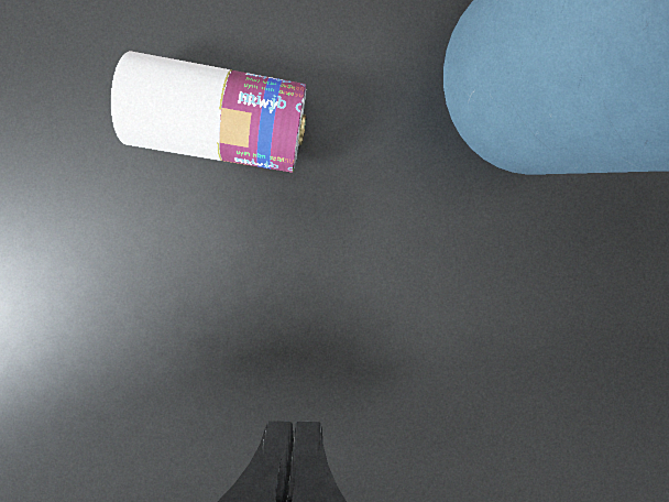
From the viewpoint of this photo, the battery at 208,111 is 121 mm away.
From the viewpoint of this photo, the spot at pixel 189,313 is 156 mm away.
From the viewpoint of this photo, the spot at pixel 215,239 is 153 mm away.
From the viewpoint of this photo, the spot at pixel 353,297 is 159 mm away.
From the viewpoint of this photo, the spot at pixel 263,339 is 159 mm away.
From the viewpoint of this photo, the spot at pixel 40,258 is 149 mm away.
